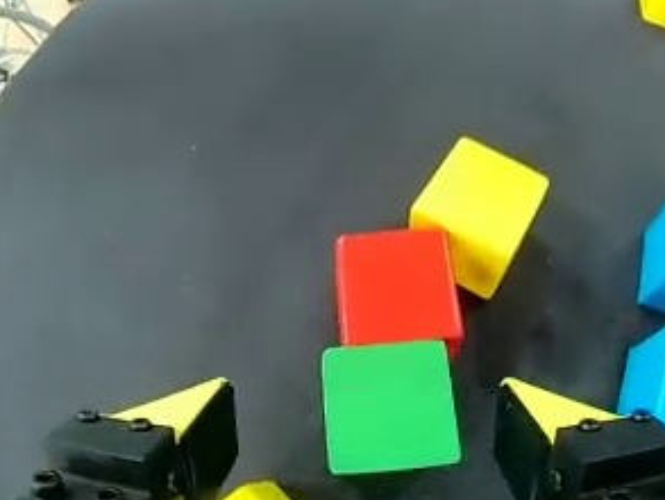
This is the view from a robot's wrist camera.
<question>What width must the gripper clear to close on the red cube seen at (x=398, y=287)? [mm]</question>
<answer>Around 30 mm.</answer>
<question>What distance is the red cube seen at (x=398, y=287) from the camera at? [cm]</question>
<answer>Around 11.9 cm.</answer>
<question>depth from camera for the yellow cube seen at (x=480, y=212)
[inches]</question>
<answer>Around 5.1 in.</answer>
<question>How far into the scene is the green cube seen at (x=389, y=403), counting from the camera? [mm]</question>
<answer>Around 104 mm.</answer>
